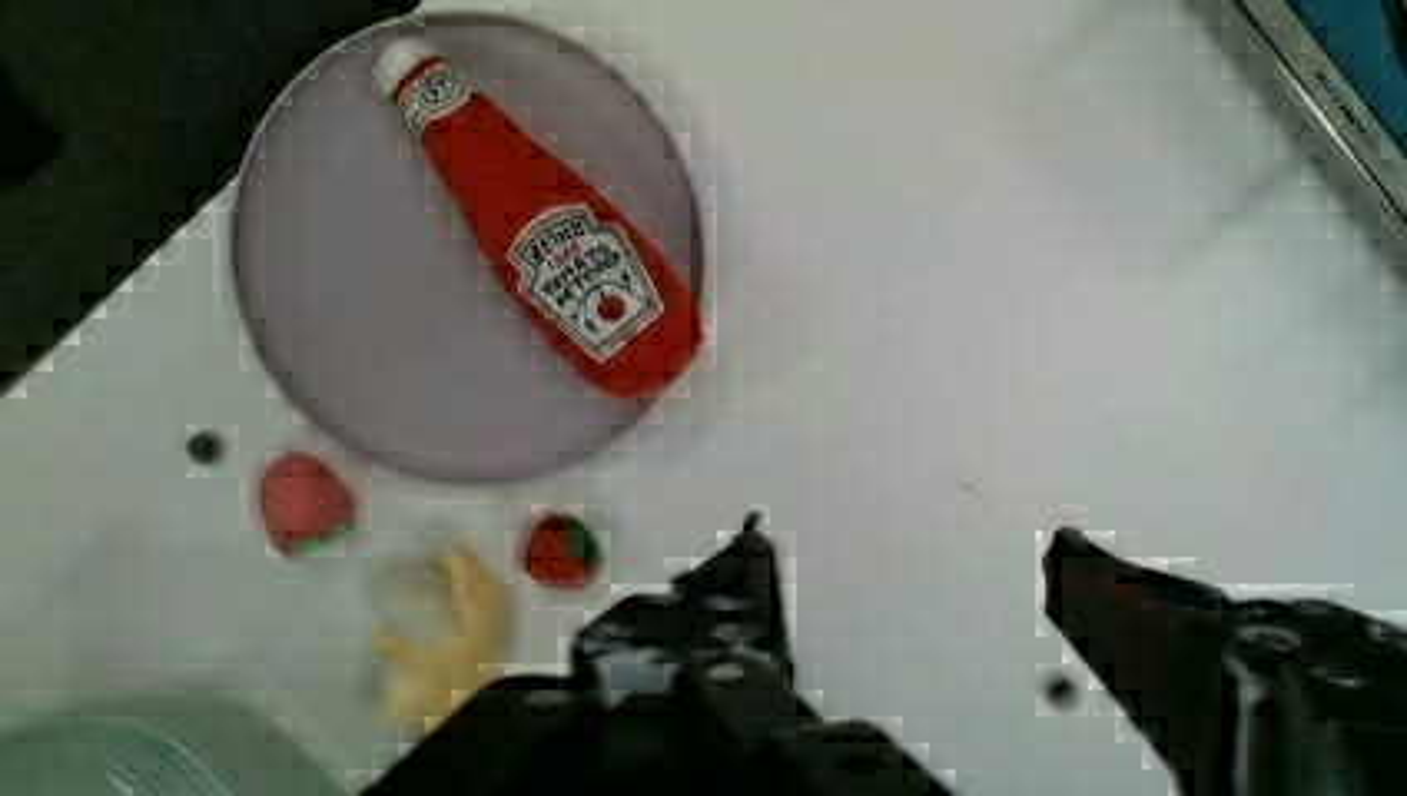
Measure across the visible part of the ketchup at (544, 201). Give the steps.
True size ≈ 5.9 cm
Edges: (489, 256), (574, 172)
Apparent size = √((574 - 489)² + (256 - 172)²) = 120 px
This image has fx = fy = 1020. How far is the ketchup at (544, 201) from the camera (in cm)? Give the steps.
Depth = focal length × true size / apparent size = 1020 × 5.9 / 120 = 50.1 cm
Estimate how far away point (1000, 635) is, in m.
0.551
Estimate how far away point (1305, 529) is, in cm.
55.1
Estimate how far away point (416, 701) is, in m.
0.546
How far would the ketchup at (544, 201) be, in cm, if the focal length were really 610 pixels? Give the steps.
Depth = focal length × true size / apparent size = 610 × 5.9 / 120 = 30.0 cm
